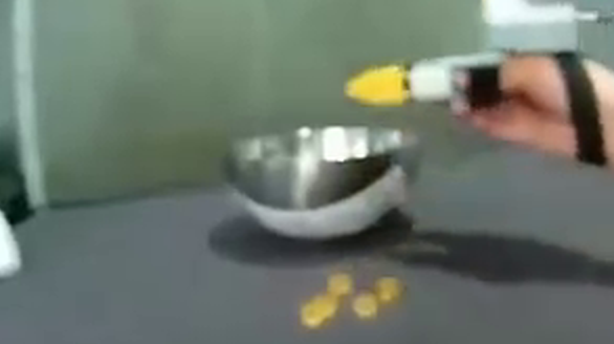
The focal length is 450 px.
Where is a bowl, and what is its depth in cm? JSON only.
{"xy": [309, 181], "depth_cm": 35.1}
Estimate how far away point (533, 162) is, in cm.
73.3
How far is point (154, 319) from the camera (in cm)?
27.4
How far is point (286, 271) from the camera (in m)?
0.351
